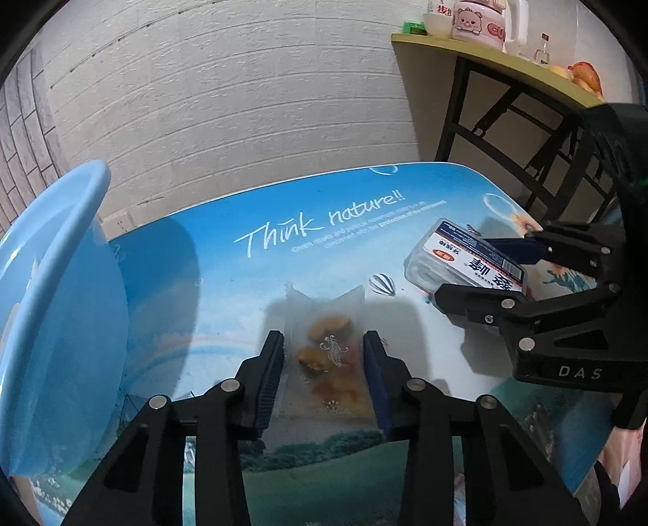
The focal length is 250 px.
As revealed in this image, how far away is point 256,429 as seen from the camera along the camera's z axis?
0.063 m

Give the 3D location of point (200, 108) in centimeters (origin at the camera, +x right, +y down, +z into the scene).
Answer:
(-28.9, -39.1, 43.7)

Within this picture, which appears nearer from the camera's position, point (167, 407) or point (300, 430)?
point (167, 407)

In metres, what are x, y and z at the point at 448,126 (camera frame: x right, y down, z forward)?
(0.353, -0.419, 0.552)

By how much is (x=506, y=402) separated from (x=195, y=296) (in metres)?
0.207

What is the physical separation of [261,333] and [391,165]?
0.236m

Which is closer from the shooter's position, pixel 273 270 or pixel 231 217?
pixel 273 270

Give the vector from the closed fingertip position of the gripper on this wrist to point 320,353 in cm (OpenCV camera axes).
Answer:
(-0.1, 0.6, -0.6)

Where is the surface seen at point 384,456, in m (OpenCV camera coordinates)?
(0.028, 0.085, 0.092)

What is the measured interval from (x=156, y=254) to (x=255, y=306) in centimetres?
11.2

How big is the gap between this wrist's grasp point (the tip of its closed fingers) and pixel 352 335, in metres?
0.016

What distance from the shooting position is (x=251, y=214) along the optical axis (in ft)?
0.672

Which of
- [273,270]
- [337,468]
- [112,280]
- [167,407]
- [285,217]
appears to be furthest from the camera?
[285,217]

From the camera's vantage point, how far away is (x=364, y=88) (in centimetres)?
51.4

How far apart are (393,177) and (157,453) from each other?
0.282 m

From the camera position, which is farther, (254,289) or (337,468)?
(254,289)

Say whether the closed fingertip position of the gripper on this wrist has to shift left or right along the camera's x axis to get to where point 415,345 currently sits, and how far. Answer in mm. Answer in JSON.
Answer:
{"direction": "right", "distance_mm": 51}

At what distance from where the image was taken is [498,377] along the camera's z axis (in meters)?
0.112

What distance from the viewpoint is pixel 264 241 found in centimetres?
18.3

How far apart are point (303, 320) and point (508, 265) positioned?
13.6cm

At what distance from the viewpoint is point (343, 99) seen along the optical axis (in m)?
0.532

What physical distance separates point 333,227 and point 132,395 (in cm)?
18.6

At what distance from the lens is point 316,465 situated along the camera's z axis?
91mm

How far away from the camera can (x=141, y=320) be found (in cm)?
13.8

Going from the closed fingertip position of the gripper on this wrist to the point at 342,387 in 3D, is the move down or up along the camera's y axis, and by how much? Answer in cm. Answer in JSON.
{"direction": "down", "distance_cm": 2.1}

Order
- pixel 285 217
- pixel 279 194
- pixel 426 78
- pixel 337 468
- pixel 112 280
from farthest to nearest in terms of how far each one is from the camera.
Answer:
pixel 426 78
pixel 279 194
pixel 285 217
pixel 112 280
pixel 337 468

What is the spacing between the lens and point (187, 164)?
53.7 centimetres
